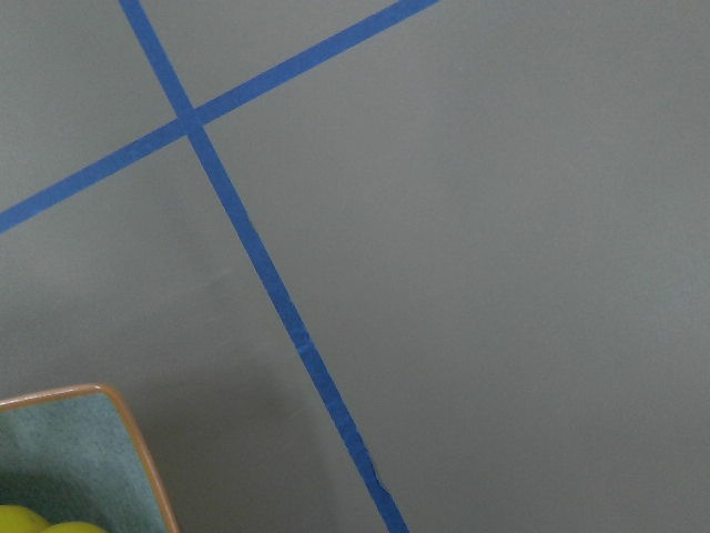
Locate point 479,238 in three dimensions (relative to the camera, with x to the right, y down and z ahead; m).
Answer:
(0.067, -0.016, 0.278)

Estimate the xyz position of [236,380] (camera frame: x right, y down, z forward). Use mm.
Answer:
(-65, 61, 283)

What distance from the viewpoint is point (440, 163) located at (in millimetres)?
278

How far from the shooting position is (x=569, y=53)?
0.902 feet

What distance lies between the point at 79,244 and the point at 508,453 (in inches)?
10.30

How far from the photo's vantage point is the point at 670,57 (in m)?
0.273

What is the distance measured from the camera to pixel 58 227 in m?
0.284

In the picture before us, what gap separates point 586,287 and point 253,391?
0.189m

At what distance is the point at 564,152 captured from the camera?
27.6 centimetres

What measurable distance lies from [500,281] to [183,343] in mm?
176

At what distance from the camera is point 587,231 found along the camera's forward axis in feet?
0.907

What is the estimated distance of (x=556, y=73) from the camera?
27.5 centimetres

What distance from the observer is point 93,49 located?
11.08 inches

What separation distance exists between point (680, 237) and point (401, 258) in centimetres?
15.0

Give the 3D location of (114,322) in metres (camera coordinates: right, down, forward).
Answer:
(-0.133, 0.030, 0.284)

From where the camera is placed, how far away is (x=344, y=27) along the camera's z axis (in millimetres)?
278

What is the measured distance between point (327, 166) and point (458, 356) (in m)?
0.126

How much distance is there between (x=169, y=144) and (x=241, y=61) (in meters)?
0.060
